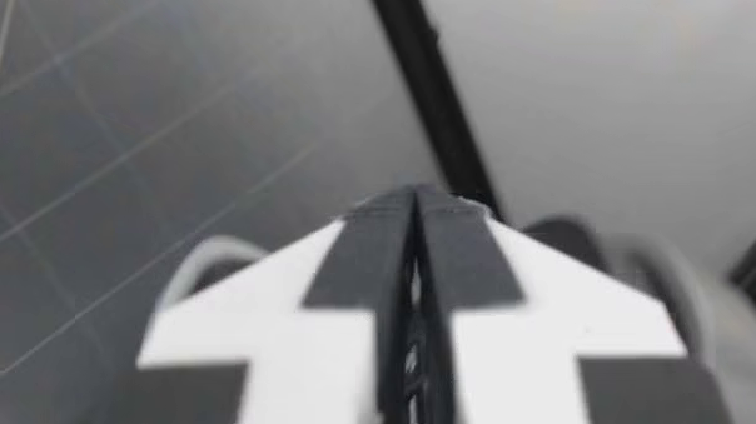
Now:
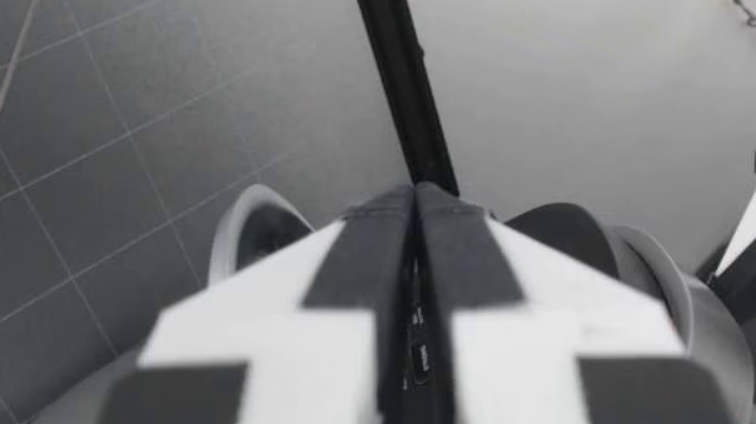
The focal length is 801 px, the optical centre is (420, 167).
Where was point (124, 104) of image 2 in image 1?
[114, 127]
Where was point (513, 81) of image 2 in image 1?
[547, 50]
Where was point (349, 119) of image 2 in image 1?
[366, 112]
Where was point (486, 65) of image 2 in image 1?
[514, 36]
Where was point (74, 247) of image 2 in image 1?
[78, 283]
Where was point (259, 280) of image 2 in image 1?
on the gripper
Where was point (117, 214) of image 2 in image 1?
[120, 244]
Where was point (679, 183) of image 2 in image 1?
[745, 138]
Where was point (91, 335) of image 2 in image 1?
[109, 371]
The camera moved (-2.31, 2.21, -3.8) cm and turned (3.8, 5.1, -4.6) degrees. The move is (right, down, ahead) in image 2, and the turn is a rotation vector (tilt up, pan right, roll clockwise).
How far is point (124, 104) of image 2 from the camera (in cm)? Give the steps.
Match in image 1: (114, 127)
Lens distortion: small
Corrected for the turn = (114, 127) rotated by (-3.8, -5.1, 4.6) degrees = (32, 151)
Parallax in x = 32 − 124 = -92 px
Pixels from centre = 32 − 420 = -388 px
Depth = (focal length × move right − pixels from centre × move ahead) ÷ parallax = (801 × (-2.31) − (-388) × (-3.8)) ÷ (-92) = (-1850.31 − 1474.4) ÷ (-92) = -3324.71 ÷ (-92) = 36.1 cm
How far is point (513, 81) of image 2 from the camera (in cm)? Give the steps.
Match in image 1: (547, 50)
Lens distortion: small
Corrected for the turn = (547, 50) rotated by (-3.8, -5.1, 4.6) degrees = (481, 112)
Parallax in x = 481 − 513 = -32 px
Pixels from centre = 481 − 420 = 61 px
Depth = (focal length × move right − pixels from centre × move ahead) ÷ parallax = (801 × (-2.31) − 61 × (-3.8)) ÷ (-32) = (-1850.31 − (-231.8)) ÷ (-32) = -1618.51 ÷ (-32) = 50.6 cm
